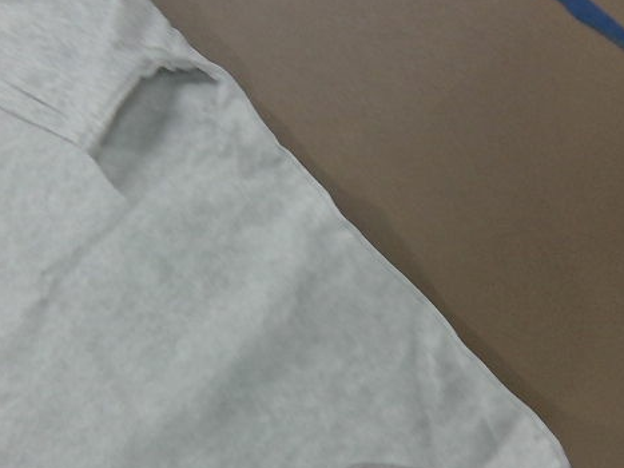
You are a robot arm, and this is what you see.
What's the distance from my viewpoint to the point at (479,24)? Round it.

approx. 29 cm

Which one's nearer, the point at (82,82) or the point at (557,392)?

the point at (557,392)

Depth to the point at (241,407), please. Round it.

approx. 29 cm

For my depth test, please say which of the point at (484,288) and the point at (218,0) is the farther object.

the point at (218,0)

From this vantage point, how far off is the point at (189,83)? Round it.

approx. 33 cm

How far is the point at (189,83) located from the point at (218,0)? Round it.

approx. 5 cm

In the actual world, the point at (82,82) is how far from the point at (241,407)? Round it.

approx. 20 cm

